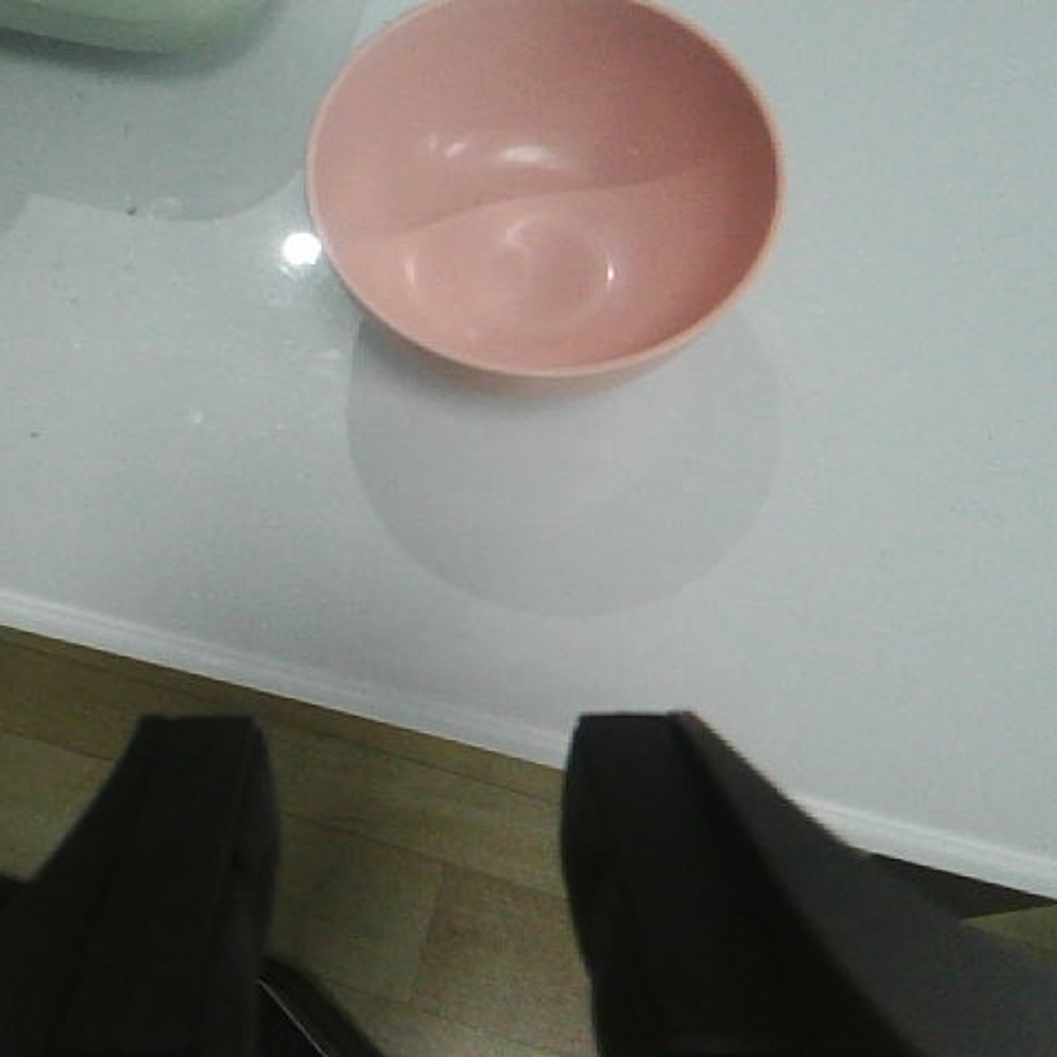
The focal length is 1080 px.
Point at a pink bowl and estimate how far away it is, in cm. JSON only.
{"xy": [545, 177], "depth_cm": 36.2}
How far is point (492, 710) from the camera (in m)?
0.312
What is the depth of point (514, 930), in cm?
99.9
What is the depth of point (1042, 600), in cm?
31.9
